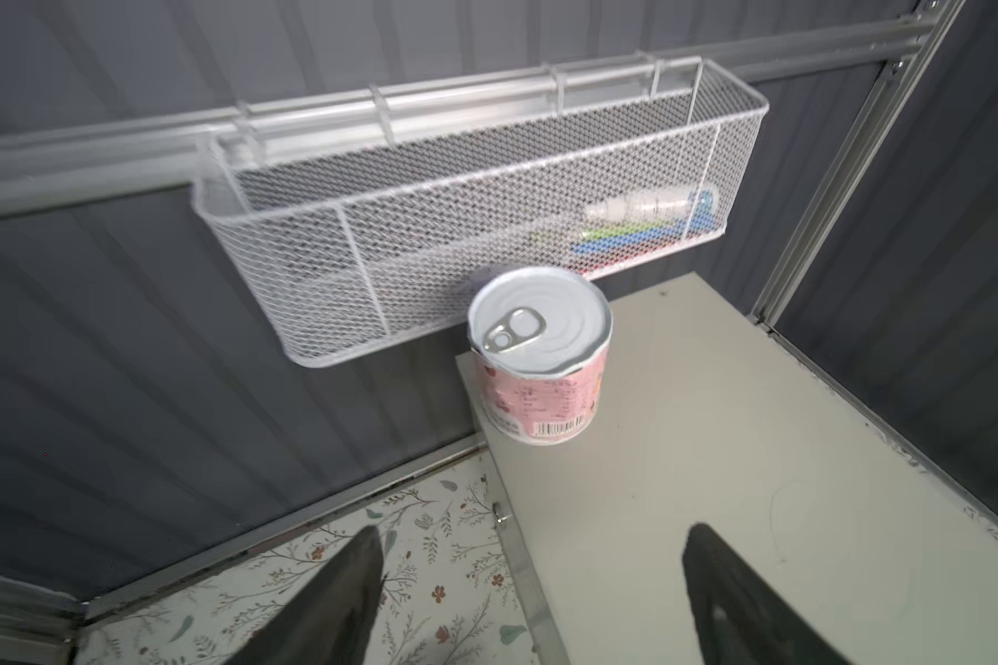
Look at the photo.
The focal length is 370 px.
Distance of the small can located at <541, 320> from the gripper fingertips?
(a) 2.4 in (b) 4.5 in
b
